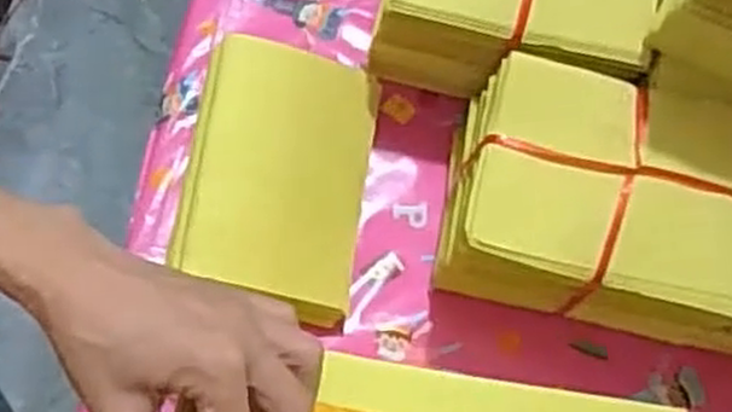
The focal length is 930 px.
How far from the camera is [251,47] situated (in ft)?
1.94

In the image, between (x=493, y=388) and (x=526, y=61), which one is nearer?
(x=493, y=388)

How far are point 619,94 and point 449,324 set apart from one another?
19.0 cm

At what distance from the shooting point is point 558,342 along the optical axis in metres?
0.64

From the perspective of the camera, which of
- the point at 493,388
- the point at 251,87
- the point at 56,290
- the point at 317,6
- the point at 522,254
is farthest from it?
the point at 317,6

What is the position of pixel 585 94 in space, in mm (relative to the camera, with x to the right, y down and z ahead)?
(127, -65, 555)

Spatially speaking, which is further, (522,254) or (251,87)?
(251,87)

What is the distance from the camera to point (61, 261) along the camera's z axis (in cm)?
37.8

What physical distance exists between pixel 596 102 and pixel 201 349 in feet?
0.96

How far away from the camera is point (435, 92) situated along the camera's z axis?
2.207ft

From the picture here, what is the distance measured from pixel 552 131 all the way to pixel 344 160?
132 millimetres

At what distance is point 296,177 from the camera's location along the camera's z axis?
1.956 ft

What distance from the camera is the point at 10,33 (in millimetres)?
1420

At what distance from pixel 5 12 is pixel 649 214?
45.58 inches

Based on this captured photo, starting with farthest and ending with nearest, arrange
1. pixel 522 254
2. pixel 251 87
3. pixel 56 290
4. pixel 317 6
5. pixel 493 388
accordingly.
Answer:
pixel 317 6, pixel 251 87, pixel 522 254, pixel 493 388, pixel 56 290

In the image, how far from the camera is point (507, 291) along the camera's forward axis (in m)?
0.61

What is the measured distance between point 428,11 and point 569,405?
0.24 meters

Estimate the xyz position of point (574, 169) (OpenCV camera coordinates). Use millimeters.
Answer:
(117, -21, 542)

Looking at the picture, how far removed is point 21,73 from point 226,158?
3.192 ft

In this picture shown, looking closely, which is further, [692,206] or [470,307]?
[470,307]

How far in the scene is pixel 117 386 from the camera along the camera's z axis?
14.84 inches

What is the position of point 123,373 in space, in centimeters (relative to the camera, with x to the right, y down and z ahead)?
(-9.9, 6.9, 37.6)

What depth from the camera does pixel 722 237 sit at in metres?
0.53
